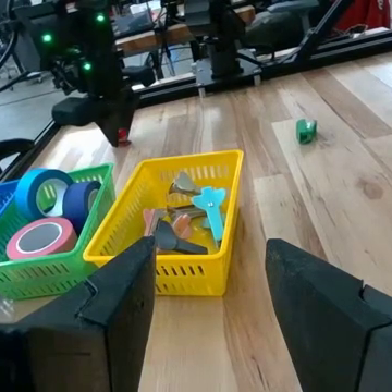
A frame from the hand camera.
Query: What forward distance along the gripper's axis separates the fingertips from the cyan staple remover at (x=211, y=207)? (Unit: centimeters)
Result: 21.8 cm
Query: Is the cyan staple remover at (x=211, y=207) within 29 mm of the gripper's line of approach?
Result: no
